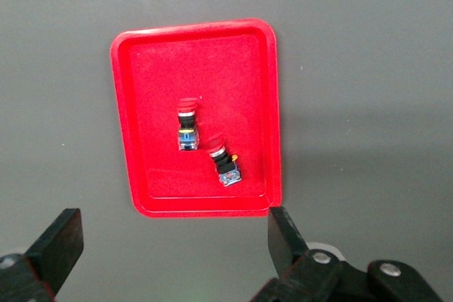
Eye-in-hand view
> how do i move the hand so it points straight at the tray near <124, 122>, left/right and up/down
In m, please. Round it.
left 0.12, up 0.00
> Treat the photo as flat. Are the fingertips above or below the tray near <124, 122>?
below
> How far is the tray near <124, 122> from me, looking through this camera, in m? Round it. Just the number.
0.56
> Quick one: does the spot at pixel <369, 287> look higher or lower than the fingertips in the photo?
lower
